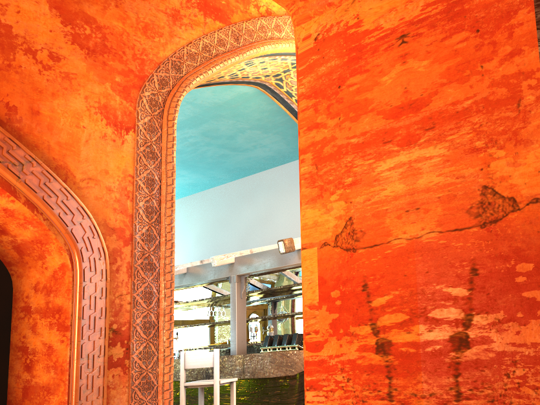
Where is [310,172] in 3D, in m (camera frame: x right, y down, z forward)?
(0.16, -0.12, 2.33)

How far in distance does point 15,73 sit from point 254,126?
4573mm

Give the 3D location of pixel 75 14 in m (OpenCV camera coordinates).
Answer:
(-1.28, -1.25, 4.29)

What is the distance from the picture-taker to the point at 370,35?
7.25ft

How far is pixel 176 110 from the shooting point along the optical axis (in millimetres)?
4577

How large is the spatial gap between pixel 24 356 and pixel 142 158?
5.08 ft

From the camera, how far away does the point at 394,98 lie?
2.06 m

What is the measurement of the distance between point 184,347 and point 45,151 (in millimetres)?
7716

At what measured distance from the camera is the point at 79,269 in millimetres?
3878

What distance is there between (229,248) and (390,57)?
8.70 metres

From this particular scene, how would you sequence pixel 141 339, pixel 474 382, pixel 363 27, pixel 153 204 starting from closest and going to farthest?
1. pixel 474 382
2. pixel 363 27
3. pixel 141 339
4. pixel 153 204

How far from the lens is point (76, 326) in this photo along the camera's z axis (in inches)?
149

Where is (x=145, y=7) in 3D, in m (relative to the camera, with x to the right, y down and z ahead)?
(-0.92, -1.46, 4.69)

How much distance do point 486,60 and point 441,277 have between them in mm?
747

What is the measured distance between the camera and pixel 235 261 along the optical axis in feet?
26.4

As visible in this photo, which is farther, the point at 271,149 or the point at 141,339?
the point at 271,149

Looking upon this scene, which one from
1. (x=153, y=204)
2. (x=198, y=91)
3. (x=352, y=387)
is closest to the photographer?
(x=352, y=387)

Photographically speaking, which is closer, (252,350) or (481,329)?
(481,329)

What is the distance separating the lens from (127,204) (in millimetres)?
4235

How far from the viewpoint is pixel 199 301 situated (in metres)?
10.4

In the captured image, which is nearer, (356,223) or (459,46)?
(459,46)

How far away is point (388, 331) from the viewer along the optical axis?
1898mm

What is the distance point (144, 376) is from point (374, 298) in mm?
2511
